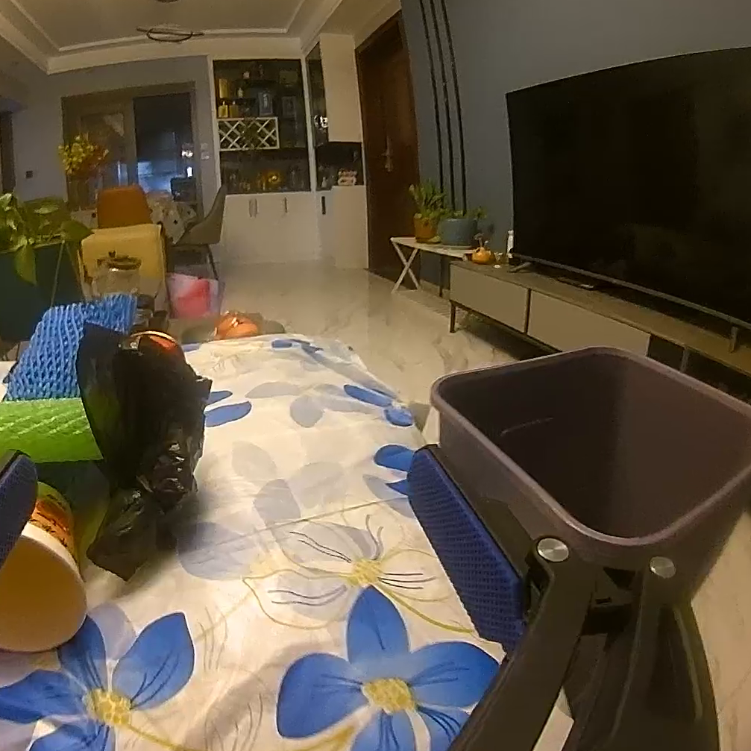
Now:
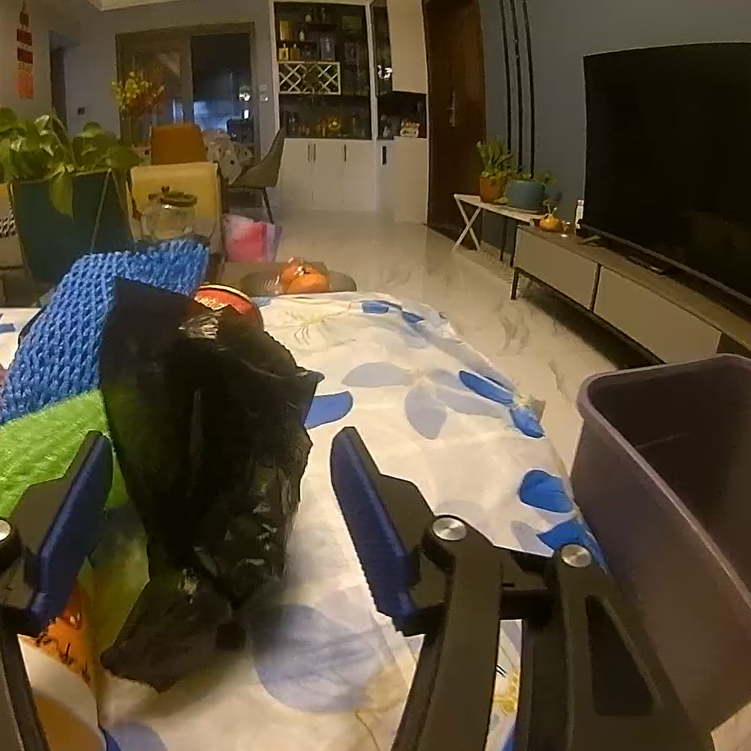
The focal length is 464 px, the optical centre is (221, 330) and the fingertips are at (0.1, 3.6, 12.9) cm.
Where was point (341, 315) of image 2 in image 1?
[252, 351]
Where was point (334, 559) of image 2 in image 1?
[229, 496]
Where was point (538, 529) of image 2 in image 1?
[387, 480]
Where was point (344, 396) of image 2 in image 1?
[245, 404]
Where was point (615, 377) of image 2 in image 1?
[469, 376]
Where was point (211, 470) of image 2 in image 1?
[141, 431]
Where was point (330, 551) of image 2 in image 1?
[227, 492]
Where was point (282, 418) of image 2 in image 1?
[184, 399]
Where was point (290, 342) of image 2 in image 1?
[208, 373]
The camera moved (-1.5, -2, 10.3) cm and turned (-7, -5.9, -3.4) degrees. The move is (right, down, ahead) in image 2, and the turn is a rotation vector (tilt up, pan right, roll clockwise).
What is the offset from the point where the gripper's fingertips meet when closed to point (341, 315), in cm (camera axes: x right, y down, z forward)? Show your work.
Same point in image 1: (252, 351)
Lens distortion: too large to triangulate
Depth by eye ≈ 35.6 cm
Right of the camera ≈ 9.4 cm
Down from the camera ≈ -1.2 cm
Offset = (right, down, depth) − fingertips = (9.4, -1.2, 35.6) − (0.1, 3.6, 12.9) = (9.3, -4.8, 22.7) cm
Is that point where the fingertips would close? no
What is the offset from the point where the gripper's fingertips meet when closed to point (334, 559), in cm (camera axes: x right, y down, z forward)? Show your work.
Same point in image 1: (229, 496)
Lens distortion: too large to triangulate
Depth by eye ≈ 14.8 cm
Right of the camera ≈ 4.0 cm
Down from the camera ≈ 8.2 cm
Offset = (right, down, depth) − fingertips = (4.0, 8.2, 14.8) − (0.1, 3.6, 12.9) = (3.9, 4.6, 1.9) cm
Is that point where the fingertips would close? no
